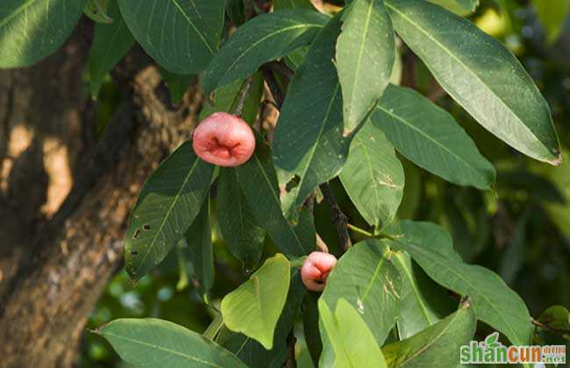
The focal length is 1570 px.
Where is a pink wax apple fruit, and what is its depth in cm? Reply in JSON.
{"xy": [224, 140], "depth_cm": 130.4}
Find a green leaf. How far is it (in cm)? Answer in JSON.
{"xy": [311, 123], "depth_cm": 124.4}
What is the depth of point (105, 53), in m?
1.705
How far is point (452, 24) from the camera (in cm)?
130.3
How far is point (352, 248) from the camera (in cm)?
132.3
